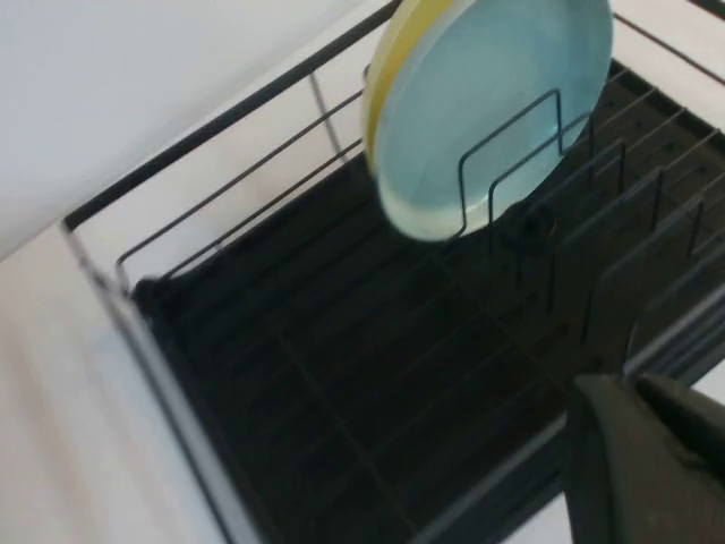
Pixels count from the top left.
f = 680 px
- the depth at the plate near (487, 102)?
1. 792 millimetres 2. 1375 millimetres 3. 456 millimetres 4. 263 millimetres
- 3
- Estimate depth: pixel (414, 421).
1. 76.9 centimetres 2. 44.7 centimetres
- 2
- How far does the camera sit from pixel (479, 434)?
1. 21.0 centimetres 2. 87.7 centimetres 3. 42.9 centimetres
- 3
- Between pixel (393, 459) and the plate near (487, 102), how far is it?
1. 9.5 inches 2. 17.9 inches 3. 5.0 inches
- 1
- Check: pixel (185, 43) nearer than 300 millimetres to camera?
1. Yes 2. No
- 2
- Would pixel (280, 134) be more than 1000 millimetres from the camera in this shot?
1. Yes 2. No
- 2
